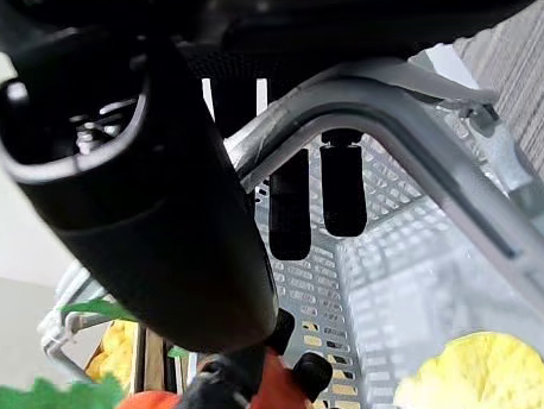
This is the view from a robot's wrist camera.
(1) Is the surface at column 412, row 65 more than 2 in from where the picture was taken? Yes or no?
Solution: Yes.
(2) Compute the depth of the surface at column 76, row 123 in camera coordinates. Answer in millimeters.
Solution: 61 mm.
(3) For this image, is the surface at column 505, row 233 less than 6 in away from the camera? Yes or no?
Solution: Yes.
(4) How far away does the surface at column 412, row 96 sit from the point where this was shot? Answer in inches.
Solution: 3.1 in.
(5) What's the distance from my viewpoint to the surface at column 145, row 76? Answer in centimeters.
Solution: 5.8 cm.
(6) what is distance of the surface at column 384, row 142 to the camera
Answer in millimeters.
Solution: 81 mm.
